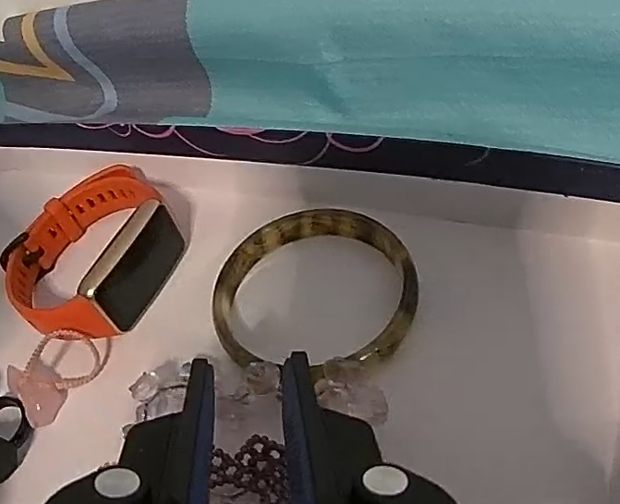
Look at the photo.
> Tell me the distance from the viewpoint to pixel (53, 349). In cm, please.
Around 17.8 cm.
> does pixel (113, 413) sit further than 7 cm away from the lens
Yep.
> Pixel (72, 368) to pixel (429, 388), how far, in cm?
Around 11.2 cm.
> I need to know: is pixel (264, 325) nearer the camera than pixel (429, 388) is?
Nope.
> Could you work out the distance between pixel (264, 325) and pixel (53, 349), in cm?
Around 7.5 cm.
